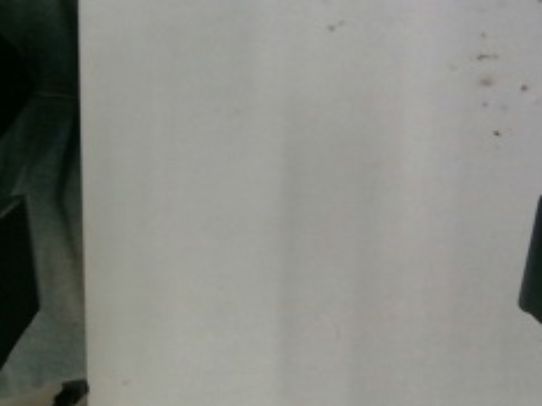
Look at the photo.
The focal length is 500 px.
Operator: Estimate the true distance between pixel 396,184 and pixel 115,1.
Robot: 15.5 cm
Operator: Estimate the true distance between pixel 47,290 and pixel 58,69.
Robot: 17.3 cm
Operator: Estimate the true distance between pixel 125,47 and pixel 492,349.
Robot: 20.9 cm
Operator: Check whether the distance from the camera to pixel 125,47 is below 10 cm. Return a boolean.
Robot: False
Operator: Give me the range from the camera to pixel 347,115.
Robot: 21.9 cm
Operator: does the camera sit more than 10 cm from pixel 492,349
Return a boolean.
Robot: True
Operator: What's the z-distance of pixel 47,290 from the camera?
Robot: 33.5 cm
